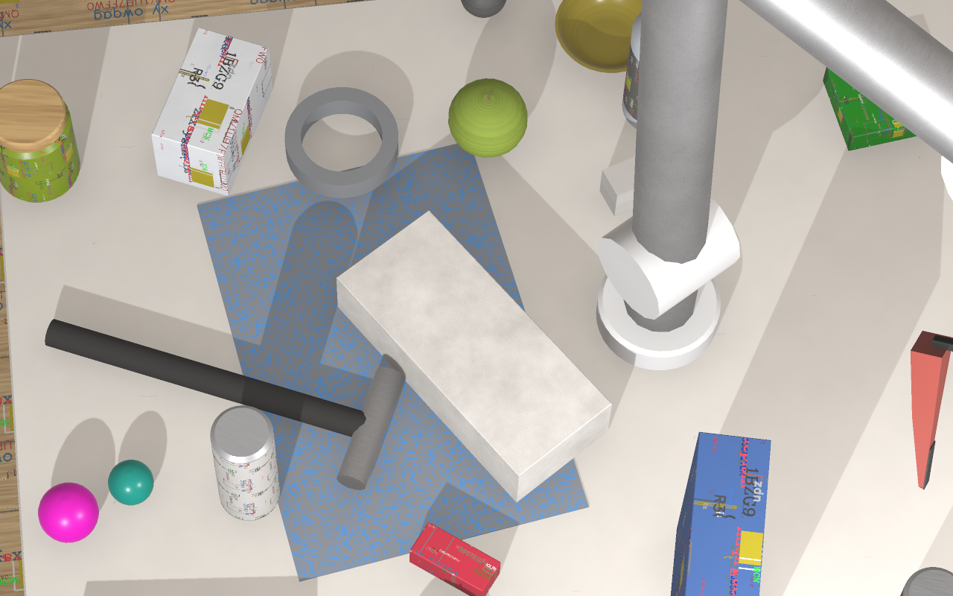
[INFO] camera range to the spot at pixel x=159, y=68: 2.63 m
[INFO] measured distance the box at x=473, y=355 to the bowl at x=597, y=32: 0.40 m
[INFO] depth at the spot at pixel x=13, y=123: 2.48 m
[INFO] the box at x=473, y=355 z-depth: 2.43 m
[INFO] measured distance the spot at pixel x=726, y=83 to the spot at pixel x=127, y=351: 0.63 m
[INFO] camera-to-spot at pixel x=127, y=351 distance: 2.46 m
